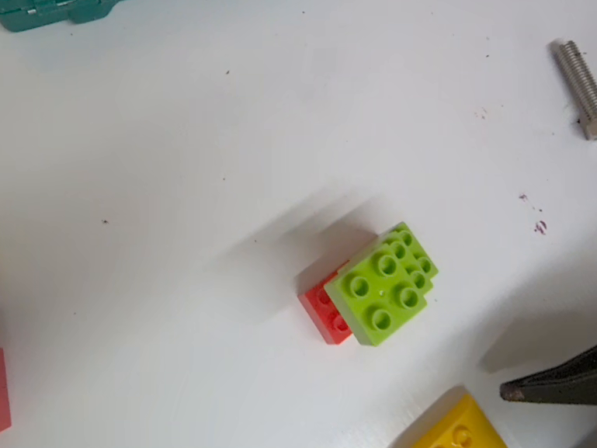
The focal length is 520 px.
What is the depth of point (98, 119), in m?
0.316
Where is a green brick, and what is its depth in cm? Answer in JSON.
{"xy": [381, 286], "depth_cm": 24.7}
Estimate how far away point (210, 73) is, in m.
0.330
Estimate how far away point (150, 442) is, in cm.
27.5
